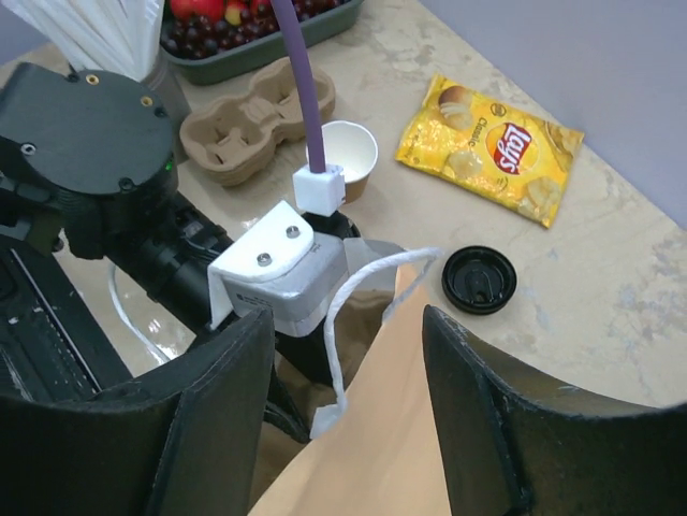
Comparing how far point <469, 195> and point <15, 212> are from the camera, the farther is point <469, 195>.
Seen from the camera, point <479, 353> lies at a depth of 9.9 cm.
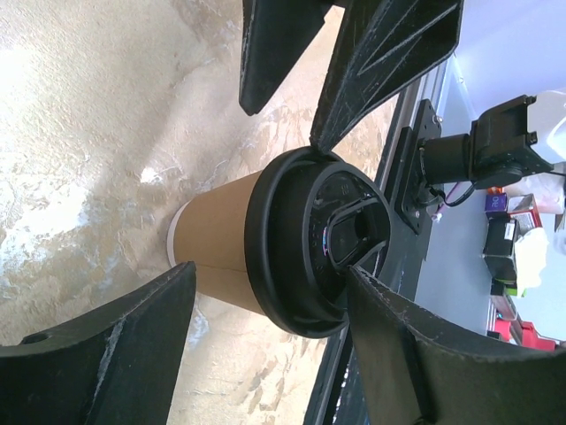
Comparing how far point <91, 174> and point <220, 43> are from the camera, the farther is point <220, 43>.
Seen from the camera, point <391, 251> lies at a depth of 41.1 cm.
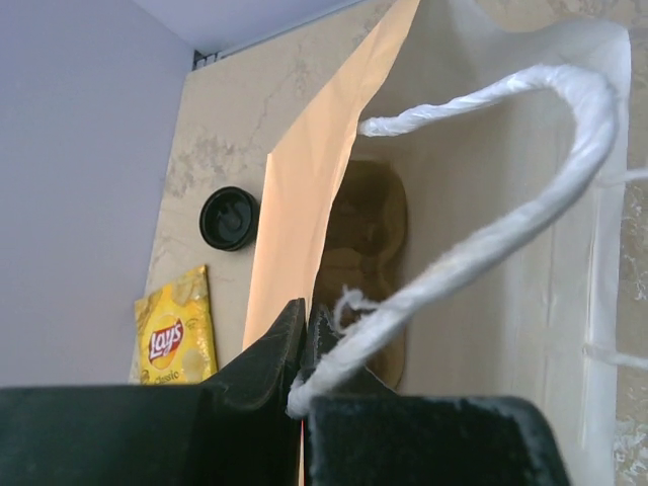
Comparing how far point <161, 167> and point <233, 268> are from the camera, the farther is point <161, 167>.
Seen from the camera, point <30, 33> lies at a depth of 54.5 cm.
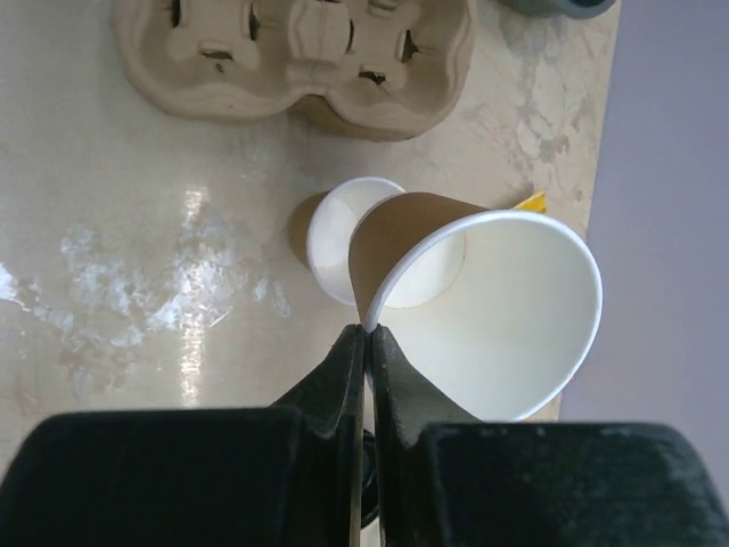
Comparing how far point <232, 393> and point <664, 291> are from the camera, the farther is point <664, 291>.
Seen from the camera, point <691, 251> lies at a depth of 44.0 cm.
